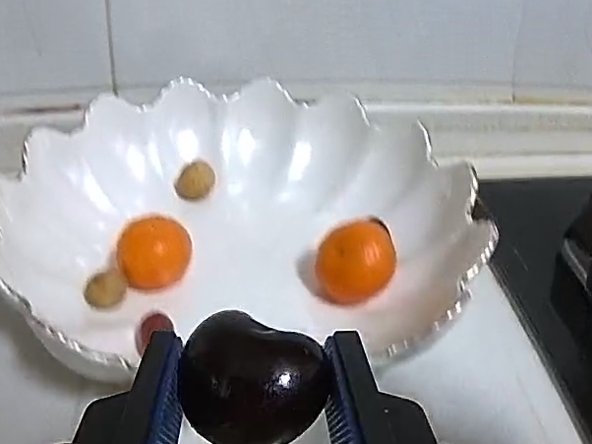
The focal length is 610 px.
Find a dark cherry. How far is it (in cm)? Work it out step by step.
Location: (251, 384)
Edge pixels: (180, 361), (319, 412)
Apparent span = sqrt((319 - 180)^2 + (412 - 361)^2) = 148 px
True span ≈ 2.8 cm
Depth = focal length * true span / apparent span = 610 * 2.8 / 148 = 11.5 cm
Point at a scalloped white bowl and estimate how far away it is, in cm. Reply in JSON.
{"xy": [300, 170], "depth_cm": 44.0}
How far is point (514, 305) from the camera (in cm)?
35.0
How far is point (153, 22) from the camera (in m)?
0.442
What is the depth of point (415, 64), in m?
0.478
